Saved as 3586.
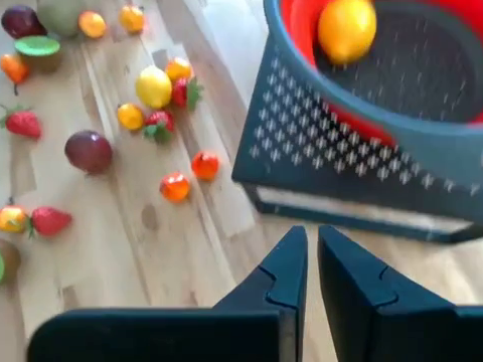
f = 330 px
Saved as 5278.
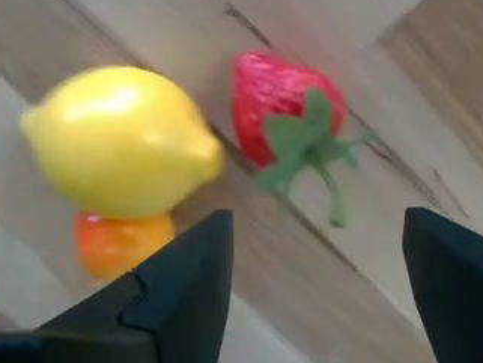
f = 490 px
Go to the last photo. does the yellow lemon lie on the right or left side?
left
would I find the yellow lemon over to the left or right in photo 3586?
right
